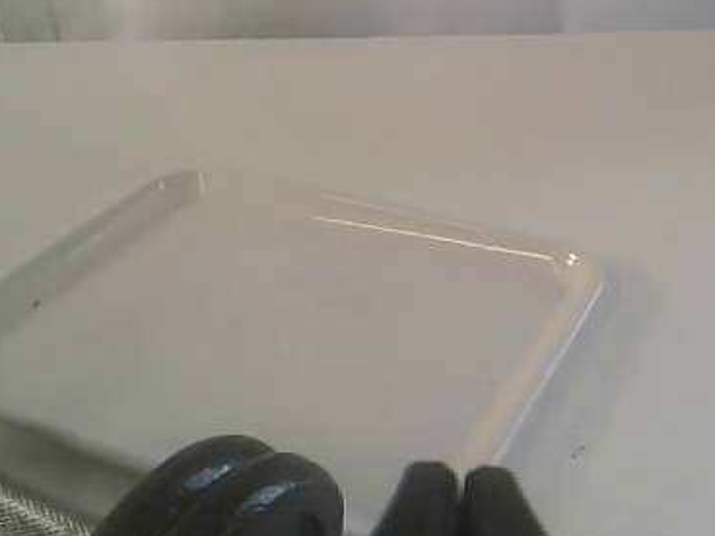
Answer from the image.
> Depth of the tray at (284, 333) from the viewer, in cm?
40.7
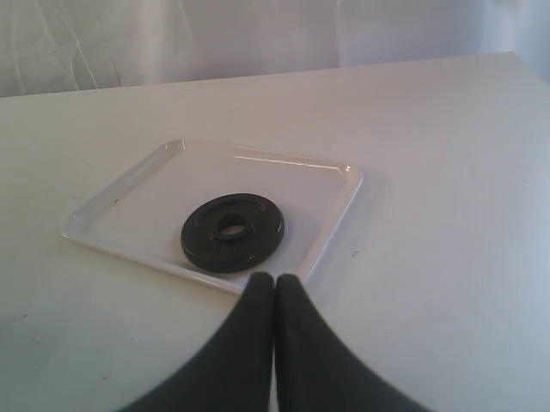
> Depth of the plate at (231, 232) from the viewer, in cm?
37.2
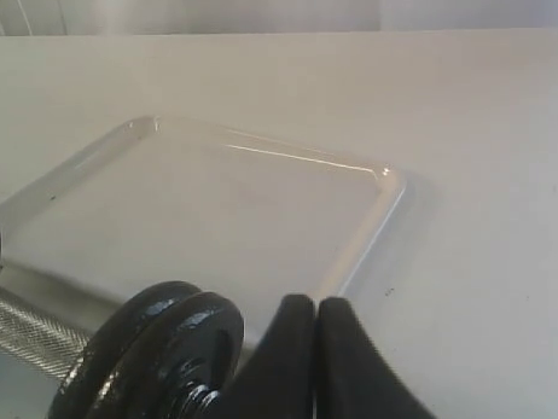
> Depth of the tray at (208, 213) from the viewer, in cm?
41.0
